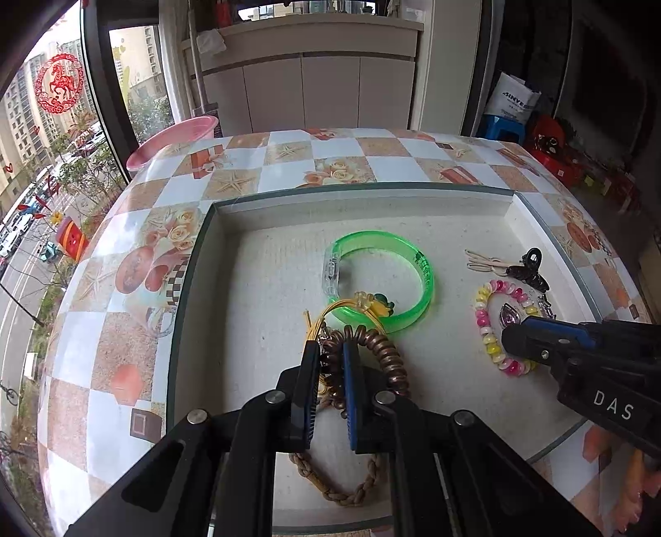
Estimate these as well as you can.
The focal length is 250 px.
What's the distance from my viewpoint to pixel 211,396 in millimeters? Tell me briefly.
126 mm from the camera.
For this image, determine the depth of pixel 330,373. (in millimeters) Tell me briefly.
About 123 mm.
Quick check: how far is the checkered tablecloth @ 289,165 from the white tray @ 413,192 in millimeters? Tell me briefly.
Roughly 157 mm in a straight line.
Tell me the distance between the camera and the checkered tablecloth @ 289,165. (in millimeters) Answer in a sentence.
The checkered tablecloth @ 289,165 sits about 278 mm away.
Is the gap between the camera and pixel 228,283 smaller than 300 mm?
Yep.
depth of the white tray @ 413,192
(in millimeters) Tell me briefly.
Roughly 200 mm.
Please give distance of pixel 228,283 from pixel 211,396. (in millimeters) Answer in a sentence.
I get 82 mm.
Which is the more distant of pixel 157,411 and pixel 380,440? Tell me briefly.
Farther: pixel 157,411
